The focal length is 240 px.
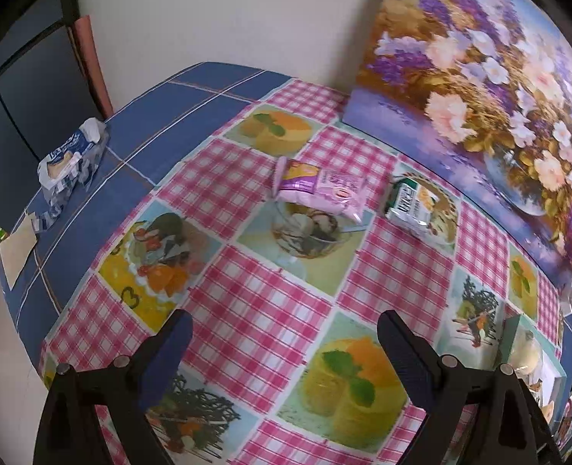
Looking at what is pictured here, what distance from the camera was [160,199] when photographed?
0.266 m

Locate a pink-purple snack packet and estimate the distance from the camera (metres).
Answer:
(319, 187), 0.240 metres

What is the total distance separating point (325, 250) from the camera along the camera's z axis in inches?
9.66

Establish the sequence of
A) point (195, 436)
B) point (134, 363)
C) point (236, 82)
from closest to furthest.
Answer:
point (134, 363) < point (195, 436) < point (236, 82)

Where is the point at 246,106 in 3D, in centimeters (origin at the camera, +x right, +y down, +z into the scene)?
(-6.8, -22.3, 37.0)

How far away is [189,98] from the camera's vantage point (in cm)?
38.9

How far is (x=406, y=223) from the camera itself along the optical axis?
248mm

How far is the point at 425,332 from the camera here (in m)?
0.205

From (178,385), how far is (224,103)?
43.4 cm

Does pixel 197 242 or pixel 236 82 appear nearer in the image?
pixel 197 242

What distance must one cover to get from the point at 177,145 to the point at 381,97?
1.058 feet

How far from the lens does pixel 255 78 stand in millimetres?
435

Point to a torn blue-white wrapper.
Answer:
[74,156]

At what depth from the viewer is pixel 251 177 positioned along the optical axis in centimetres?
28.7

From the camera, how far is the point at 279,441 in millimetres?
149

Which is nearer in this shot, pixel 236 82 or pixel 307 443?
pixel 307 443

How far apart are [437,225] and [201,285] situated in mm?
303

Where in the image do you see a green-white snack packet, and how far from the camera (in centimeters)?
(415, 206), 25.1 centimeters

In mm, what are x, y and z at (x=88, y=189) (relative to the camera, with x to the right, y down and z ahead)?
(-312, -75, 271)

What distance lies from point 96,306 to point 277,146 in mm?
316
